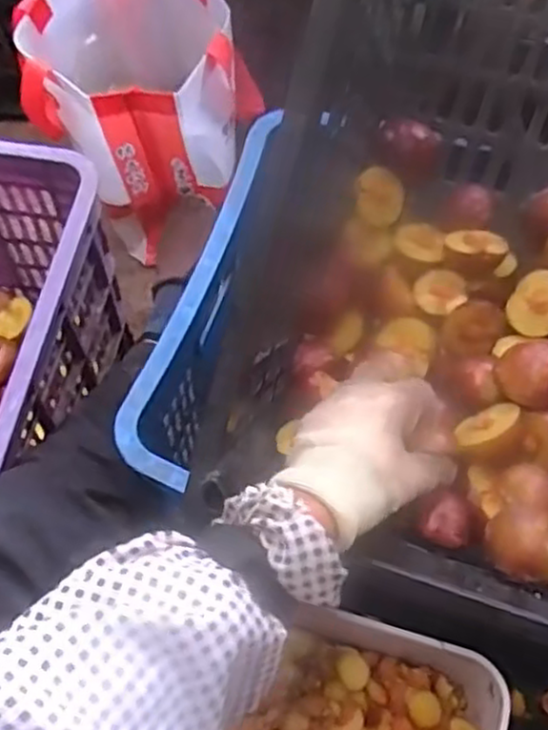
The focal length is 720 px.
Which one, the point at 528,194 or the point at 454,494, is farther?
the point at 528,194

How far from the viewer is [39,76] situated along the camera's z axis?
767 mm

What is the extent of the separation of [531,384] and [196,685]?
1.061ft

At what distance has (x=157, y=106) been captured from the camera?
772mm

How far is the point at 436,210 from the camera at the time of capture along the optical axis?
2.045 ft

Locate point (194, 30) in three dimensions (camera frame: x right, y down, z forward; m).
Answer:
(-0.097, -0.402, 0.908)

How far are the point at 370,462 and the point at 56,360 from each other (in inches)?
13.76

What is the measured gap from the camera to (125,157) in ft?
2.73

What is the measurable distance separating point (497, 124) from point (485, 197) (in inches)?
2.30

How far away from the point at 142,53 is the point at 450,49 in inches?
16.90

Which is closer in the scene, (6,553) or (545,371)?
(6,553)

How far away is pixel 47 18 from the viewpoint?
0.81 meters

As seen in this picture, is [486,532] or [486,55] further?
[486,55]

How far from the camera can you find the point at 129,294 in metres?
0.93

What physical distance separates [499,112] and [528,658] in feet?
1.56

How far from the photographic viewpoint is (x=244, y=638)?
328mm

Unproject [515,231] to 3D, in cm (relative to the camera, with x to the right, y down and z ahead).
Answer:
(19.9, -10.9, 62.1)

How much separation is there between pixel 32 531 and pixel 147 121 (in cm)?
50.1

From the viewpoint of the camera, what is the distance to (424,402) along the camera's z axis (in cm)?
46.7

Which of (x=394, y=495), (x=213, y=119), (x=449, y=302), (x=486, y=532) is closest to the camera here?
(x=394, y=495)

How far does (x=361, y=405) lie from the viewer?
448 millimetres

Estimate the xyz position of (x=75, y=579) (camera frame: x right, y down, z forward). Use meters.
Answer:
(-0.098, 0.106, 0.345)

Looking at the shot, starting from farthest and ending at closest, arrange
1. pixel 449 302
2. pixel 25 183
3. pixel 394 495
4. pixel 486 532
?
pixel 25 183 → pixel 449 302 → pixel 486 532 → pixel 394 495
